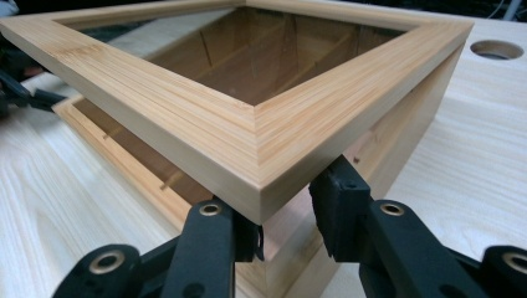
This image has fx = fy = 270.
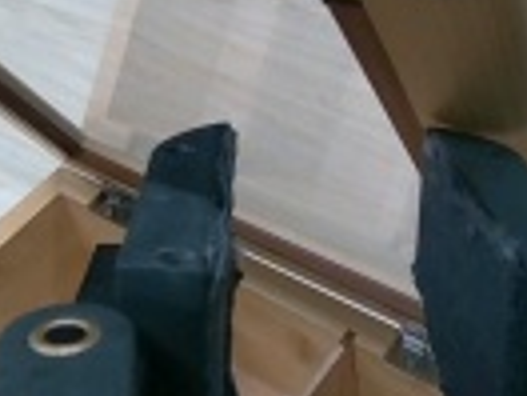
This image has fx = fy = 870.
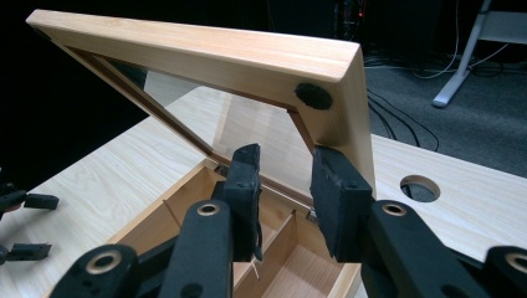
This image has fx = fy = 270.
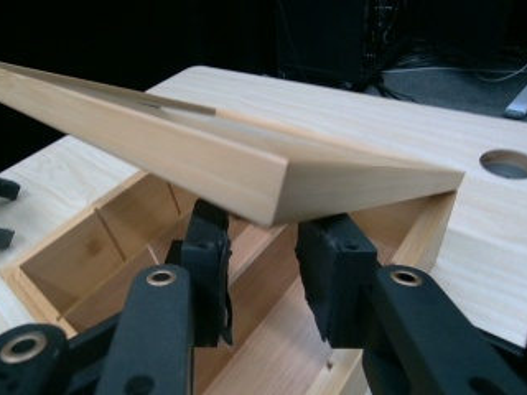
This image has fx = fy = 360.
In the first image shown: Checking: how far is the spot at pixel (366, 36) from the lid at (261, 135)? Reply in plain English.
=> Somewhere around 8.2 in.
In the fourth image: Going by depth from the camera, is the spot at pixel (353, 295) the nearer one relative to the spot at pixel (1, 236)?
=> Yes
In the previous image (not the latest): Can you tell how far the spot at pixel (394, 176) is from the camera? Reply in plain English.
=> About 15.3 in.
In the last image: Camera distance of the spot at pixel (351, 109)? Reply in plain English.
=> 19.2 in, roughly.
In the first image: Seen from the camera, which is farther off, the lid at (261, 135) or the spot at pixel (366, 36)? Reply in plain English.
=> It's the spot at pixel (366, 36).
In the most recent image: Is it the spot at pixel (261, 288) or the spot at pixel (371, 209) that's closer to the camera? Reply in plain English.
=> The spot at pixel (261, 288), by the look of it.
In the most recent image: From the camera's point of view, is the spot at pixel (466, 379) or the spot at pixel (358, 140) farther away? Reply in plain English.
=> That would be the spot at pixel (358, 140).
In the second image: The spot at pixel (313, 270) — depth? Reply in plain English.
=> About 11.1 in.
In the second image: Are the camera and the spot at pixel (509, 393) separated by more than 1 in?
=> Yes
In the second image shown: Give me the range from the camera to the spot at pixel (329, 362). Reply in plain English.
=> The camera is 11.0 in from the spot at pixel (329, 362).
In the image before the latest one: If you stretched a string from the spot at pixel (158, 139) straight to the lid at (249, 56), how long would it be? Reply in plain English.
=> It's about 20.1 in.
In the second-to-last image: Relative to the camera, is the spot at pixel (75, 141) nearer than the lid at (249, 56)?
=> No
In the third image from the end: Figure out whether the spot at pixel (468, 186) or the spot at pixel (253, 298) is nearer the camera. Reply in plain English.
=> Going with the spot at pixel (468, 186).
